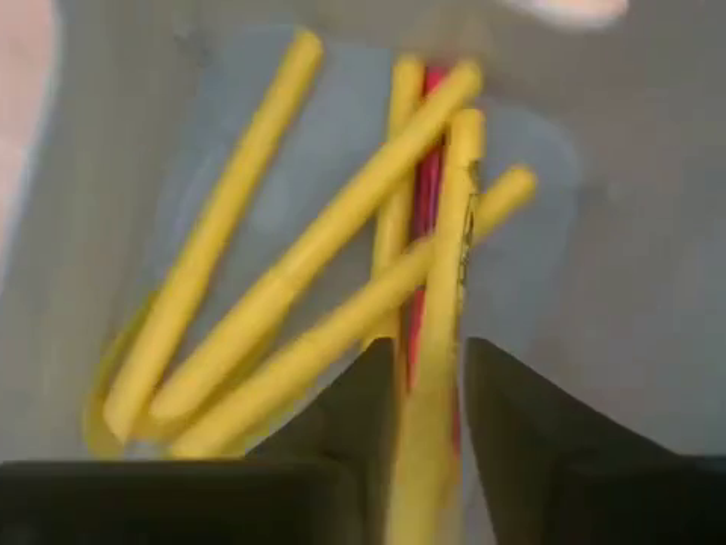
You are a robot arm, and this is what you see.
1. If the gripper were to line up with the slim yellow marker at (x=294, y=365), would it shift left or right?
Should be left.
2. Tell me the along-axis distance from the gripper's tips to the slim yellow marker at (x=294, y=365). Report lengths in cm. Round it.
Roughly 2 cm.
